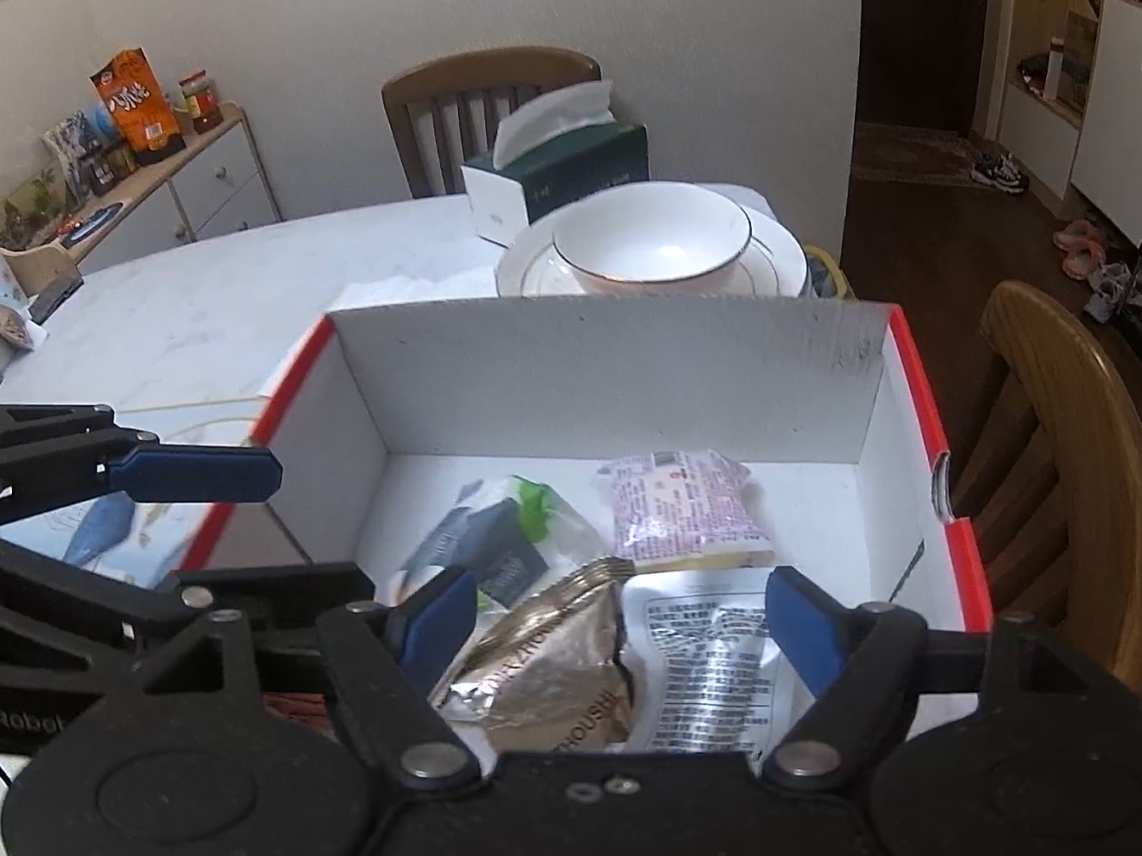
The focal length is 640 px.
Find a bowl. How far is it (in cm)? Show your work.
Pixel: (635, 239)
Edge pixels: (554, 237), (750, 237)
Apparent size = 750 - 554 = 196 px
Actual size: about 11.5 cm
Distance = focal length * actual size / apparent size = 640 * 11.5 / 196 = 37.6 cm
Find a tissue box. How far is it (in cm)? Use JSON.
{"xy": [583, 161], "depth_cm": 49.0}
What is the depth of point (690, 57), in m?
1.045
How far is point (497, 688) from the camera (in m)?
0.210
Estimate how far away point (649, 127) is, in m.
1.157
